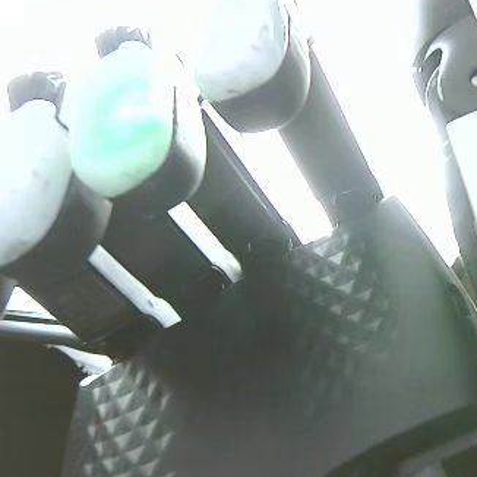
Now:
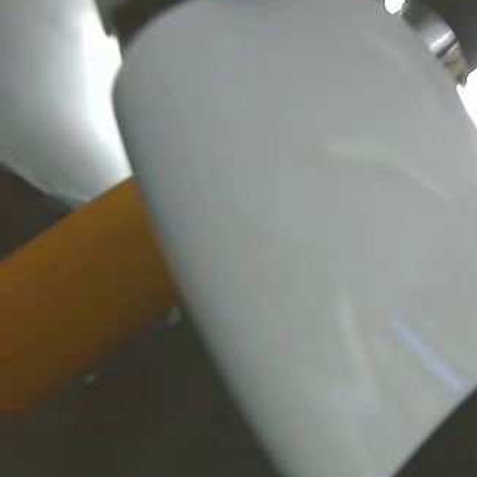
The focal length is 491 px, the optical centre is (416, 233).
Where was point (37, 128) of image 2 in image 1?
out of view
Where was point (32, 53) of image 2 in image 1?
out of view
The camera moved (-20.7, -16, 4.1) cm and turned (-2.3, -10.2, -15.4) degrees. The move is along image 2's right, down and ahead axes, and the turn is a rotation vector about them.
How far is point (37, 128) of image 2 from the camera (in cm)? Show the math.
Match in image 1: out of view, so can't triangulate
Depth by eye ≈ 21.3 cm
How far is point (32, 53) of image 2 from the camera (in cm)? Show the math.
Match in image 1: out of view, so can't triangulate
Depth by eye ≈ 20.0 cm
